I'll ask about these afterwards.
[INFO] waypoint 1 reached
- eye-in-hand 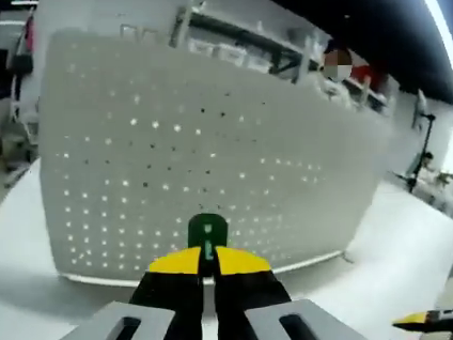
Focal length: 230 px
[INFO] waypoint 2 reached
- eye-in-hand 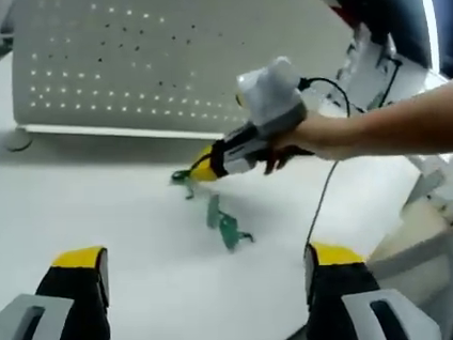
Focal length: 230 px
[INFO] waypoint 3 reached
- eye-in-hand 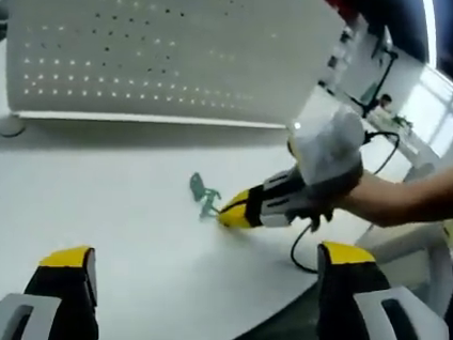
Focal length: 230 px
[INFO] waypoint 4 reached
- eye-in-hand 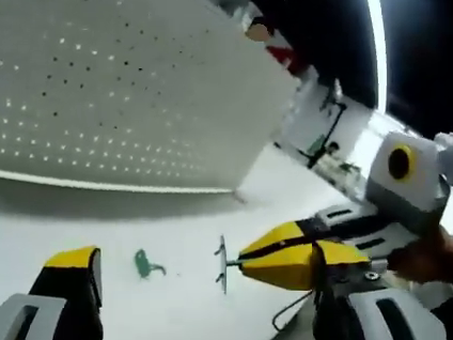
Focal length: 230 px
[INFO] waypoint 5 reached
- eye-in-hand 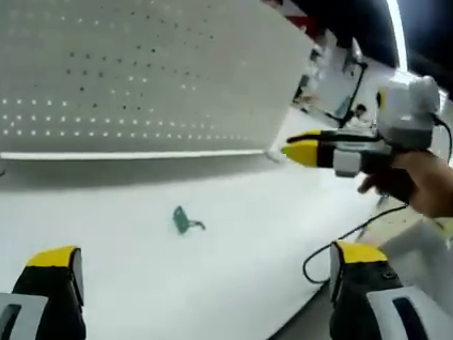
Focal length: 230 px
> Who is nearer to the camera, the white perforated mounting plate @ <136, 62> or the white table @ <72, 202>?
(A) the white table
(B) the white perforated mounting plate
A
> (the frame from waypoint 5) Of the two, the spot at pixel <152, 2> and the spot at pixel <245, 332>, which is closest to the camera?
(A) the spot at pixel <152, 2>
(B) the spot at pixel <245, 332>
B
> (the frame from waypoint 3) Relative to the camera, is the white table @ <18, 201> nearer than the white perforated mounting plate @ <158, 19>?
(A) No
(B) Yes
B
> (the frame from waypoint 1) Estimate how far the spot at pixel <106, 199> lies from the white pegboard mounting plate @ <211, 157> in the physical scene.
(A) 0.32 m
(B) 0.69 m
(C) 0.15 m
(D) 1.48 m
C
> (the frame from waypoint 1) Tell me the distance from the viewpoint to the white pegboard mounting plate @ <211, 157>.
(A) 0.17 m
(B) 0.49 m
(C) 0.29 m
C
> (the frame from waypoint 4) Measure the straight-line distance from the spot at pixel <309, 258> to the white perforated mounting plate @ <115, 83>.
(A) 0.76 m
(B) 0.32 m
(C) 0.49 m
B
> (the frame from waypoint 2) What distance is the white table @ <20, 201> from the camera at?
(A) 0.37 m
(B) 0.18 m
B
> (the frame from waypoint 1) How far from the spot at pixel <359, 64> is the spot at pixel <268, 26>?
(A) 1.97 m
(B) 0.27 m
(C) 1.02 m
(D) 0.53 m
A
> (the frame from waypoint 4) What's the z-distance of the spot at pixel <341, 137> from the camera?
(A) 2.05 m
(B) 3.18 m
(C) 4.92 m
C
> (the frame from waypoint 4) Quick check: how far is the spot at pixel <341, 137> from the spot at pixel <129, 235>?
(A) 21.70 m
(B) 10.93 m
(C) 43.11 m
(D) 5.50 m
D
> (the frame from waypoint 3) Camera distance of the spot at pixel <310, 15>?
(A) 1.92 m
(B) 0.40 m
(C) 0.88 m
B
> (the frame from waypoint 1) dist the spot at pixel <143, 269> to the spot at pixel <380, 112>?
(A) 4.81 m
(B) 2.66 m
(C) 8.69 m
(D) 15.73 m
A
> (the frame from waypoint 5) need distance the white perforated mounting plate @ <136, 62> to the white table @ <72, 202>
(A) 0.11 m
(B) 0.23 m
B
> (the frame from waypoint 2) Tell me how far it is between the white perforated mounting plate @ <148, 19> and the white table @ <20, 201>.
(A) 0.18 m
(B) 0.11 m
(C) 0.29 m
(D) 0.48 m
C
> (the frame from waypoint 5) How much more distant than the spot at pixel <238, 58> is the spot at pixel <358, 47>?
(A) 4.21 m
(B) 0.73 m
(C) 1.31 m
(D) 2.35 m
C
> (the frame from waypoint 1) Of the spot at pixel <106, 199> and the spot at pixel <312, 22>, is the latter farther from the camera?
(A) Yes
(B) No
A
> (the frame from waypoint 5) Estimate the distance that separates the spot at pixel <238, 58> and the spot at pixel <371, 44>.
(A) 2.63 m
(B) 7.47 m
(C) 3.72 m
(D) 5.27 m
D
